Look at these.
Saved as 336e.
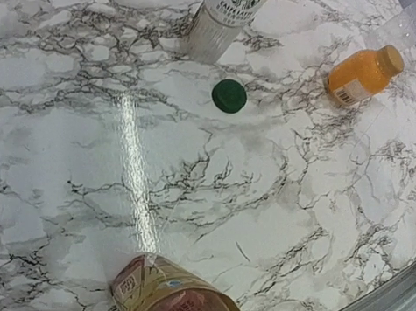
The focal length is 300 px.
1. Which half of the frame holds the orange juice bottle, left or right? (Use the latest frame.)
right
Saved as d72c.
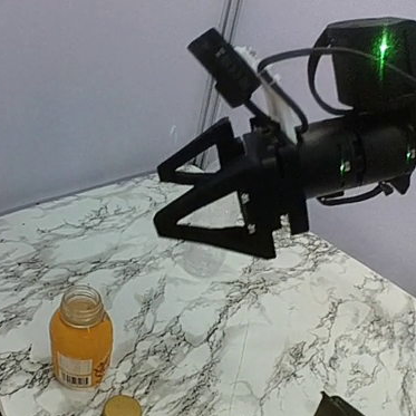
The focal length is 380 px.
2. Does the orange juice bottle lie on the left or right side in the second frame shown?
left
